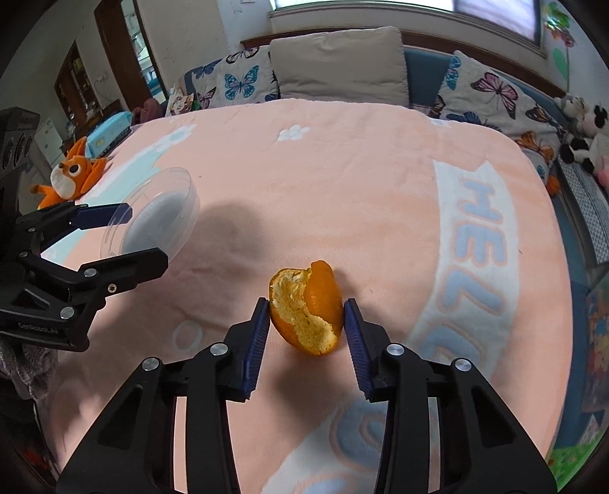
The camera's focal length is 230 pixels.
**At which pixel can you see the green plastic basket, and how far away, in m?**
green plastic basket not visible

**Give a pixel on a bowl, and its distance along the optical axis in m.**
x=160, y=217, 0.148 meters

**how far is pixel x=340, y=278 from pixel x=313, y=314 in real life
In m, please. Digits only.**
0.048

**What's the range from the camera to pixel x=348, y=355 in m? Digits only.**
0.123

